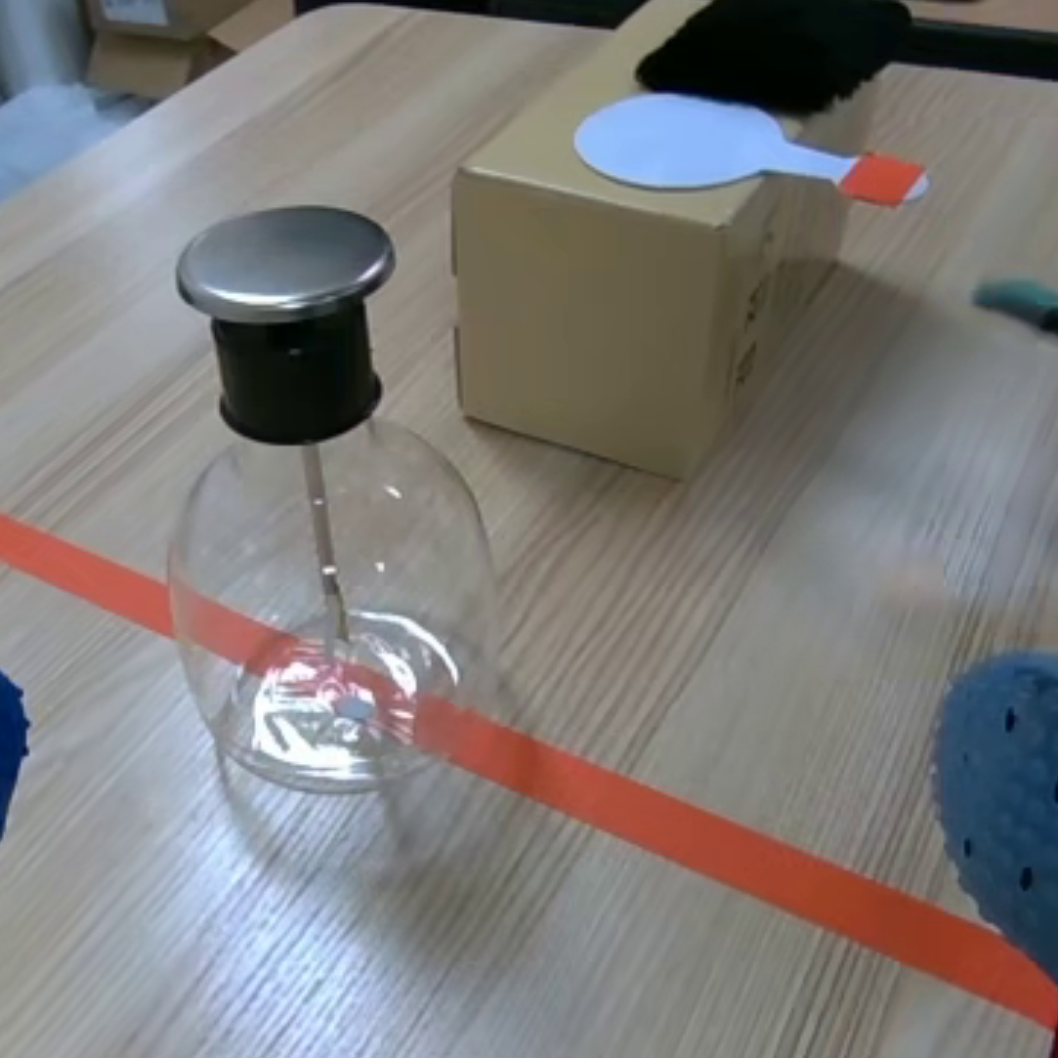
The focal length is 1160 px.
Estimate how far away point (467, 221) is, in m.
0.399
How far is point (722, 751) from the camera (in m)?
0.343
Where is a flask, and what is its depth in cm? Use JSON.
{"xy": [326, 637], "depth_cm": 30.6}
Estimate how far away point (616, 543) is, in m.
0.407
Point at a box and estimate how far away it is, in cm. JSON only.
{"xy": [602, 294], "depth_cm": 39.0}
